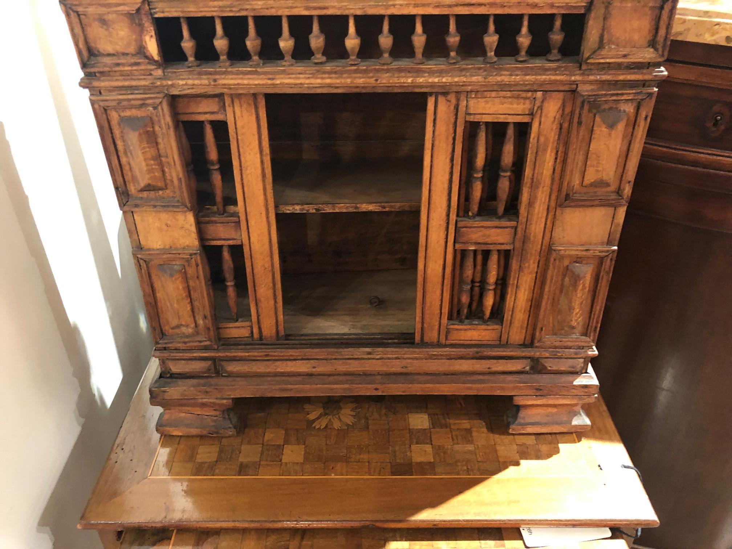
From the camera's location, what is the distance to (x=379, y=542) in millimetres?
1059

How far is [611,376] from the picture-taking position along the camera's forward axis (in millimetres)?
1464

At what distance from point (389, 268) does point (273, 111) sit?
1.49 ft

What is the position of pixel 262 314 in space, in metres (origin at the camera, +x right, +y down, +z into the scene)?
(-0.19, 0.08, 1.11)

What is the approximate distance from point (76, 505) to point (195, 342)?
516 millimetres

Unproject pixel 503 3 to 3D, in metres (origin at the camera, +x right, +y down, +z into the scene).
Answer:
(0.20, -0.39, 0.85)

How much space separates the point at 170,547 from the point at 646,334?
3.59 ft

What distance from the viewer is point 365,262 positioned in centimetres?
144

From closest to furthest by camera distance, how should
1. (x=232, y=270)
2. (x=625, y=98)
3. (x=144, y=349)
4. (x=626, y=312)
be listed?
(x=625, y=98), (x=232, y=270), (x=626, y=312), (x=144, y=349)

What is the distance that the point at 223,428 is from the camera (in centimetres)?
120

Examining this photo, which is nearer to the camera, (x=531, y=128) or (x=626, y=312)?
(x=531, y=128)

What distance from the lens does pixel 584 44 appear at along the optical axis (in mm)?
864

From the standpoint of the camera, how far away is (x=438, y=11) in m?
0.86

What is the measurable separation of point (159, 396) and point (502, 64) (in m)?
0.86

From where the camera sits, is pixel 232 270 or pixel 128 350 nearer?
pixel 232 270

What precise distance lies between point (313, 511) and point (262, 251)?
0.48 meters

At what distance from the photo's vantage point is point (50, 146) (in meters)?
1.22

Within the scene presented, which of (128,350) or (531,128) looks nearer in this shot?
(531,128)

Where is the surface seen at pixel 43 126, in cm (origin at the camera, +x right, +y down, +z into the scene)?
(-65, -30, 119)

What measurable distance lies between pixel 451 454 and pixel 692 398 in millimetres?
613

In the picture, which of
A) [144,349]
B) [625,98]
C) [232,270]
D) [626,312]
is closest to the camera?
[625,98]

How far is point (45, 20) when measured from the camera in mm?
1197

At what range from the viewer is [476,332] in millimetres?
1121
